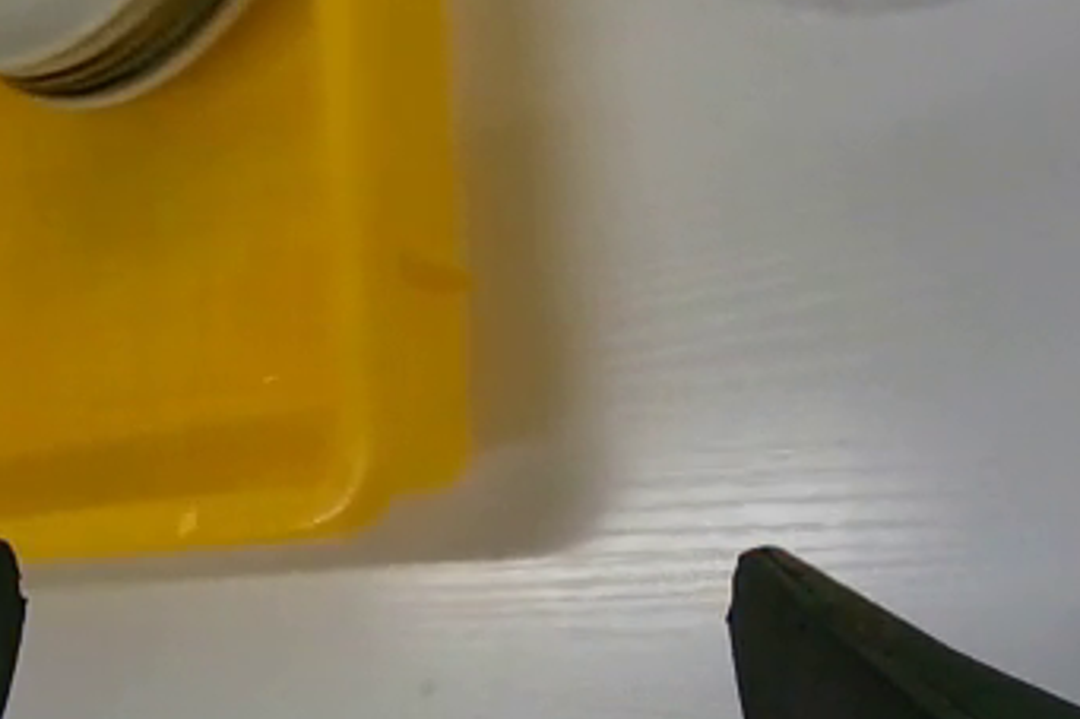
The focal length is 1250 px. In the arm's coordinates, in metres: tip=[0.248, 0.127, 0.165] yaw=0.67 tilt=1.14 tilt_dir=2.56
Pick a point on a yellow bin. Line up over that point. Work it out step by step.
Yellow bin: pixel (159, 321)
Where the gripper would land: (769, 603)
Gap right in the picture: about -0.178 m
Gap up in the picture: about 0.085 m
Picture right, in the arm's axes = (cos(yaw), sin(yaw)) = (cos(0.67), sin(0.67)) = (0.784, 0.621)
Picture up, in the arm's axes = (-sin(yaw), cos(yaw)) = (-0.621, 0.784)
Move = gap right * picture right + gap up * picture up = -0.178 * (0.784, 0.621) + 0.085 * (-0.621, 0.784) = (-0.192, -0.044) m
Goal = tip + move = (0.248, 0.127) + (-0.192, -0.044) = (0.056, 0.083) m
Distance to move = sqrt((-0.192)^2 + (-0.044)^2) = 0.197 m
Already lined up (within 0.02 m)? 0.197 >= 0.02, so no
